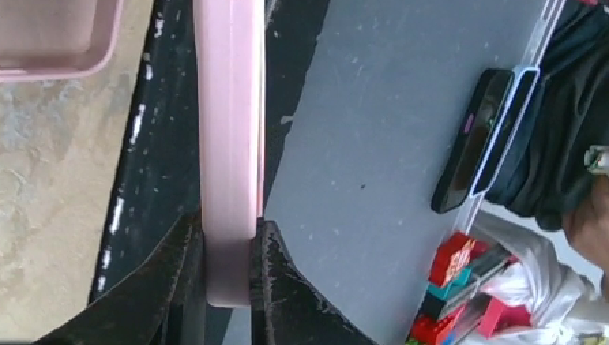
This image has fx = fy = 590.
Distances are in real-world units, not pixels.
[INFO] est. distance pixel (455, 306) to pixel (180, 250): 708 millimeters
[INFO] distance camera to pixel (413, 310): 723 millimeters
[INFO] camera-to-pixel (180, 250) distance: 116 millimeters
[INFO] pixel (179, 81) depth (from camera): 259 millimeters
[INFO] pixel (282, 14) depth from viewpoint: 289 millimeters
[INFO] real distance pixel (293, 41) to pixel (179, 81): 75 millimeters
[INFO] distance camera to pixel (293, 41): 306 millimeters
